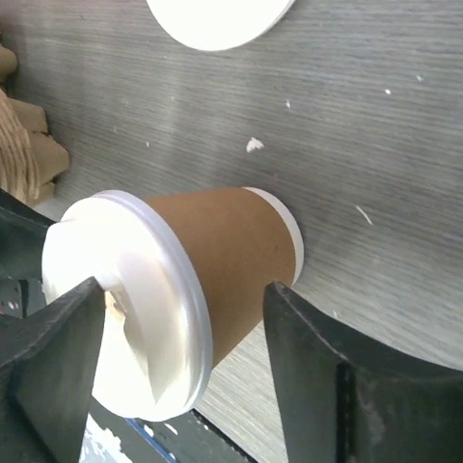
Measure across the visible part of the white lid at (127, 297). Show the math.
True size ≈ 8.3 cm
Edge pixels: (81, 200), (182, 413)
Size in the image = sqrt((182 - 81)^2 + (413 - 200)^2) = 236 px
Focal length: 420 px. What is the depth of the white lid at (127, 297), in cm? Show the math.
Depth = focal length * true size / size in the image = 420 * 8.3 / 236 = 14.8 cm
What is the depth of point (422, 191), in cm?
16.2
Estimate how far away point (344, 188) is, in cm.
18.4
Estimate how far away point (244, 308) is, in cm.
15.9
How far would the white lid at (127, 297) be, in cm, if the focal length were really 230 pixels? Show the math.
Depth = focal length * true size / size in the image = 230 * 8.3 / 236 = 8.1 cm
